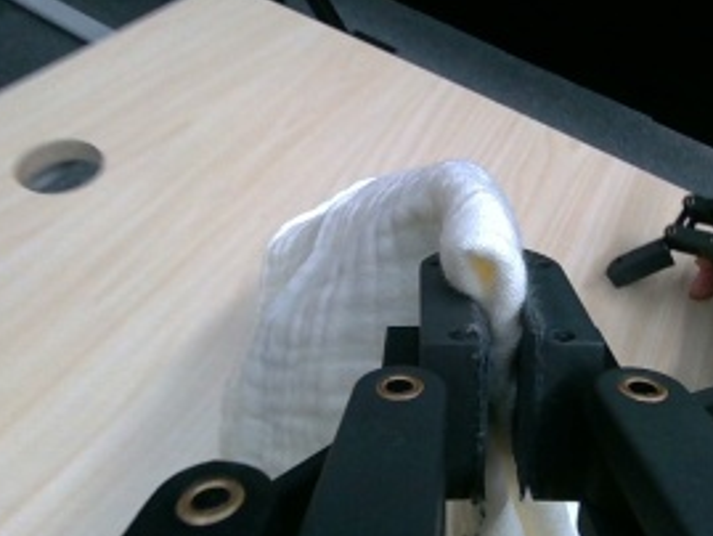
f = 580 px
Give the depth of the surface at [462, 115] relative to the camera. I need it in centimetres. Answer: Approximately 45.6 cm
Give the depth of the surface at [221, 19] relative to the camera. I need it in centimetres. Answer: Approximately 50.5 cm
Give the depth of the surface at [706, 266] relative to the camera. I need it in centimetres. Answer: Approximately 34.1 cm
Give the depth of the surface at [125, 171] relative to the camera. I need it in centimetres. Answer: Approximately 39.1 cm
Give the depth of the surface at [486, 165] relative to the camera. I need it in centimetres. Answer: Approximately 42.2 cm
